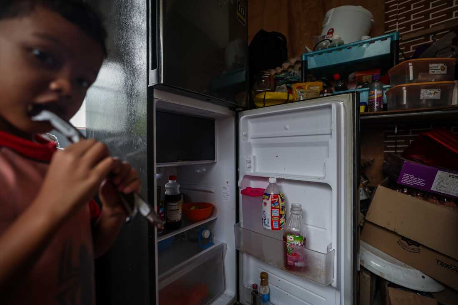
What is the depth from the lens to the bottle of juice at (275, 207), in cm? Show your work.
Edge pixels: (273, 177), (273, 230)
Physical size parallel to the image plane ≈ 25.9 cm
Size in the image = 230 − 177 = 53 px
Focal length ≈ 200 px
Depth = focal length × physical size ÷ size in the image = 200 × 25.9 ÷ 53 = 97.7 cm
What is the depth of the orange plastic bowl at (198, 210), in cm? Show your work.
Edge pixels: (183, 212), (214, 209)
Physical size parallel to the image plane ≈ 18.3 cm
Size in the image = √((214 − 183)² + (212 − 209)²) = 31 px
Depth = focal length × physical size ÷ size in the image = 200 × 18.3 ÷ 31 = 118.1 cm
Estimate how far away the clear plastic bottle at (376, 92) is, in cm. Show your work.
Edge pixels: (376, 73), (375, 111)
Physical size parallel to the image plane ≈ 20.2 cm
Size in the image = √((376 − 375)² + (111 − 73)²) = 38 px
Depth = focal length × physical size ÷ size in the image = 200 × 20.2 ÷ 38 = 106.3 cm
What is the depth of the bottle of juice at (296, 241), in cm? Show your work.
Edge pixels: (292, 203), (296, 271)
Physical size parallel to the image plane ≈ 32.0 cm
Size in the image = √((296 − 292)² + (271 − 203)²) = 68 px
Depth = focal length × physical size ÷ size in the image = 200 × 32.0 ÷ 68 = 94.1 cm
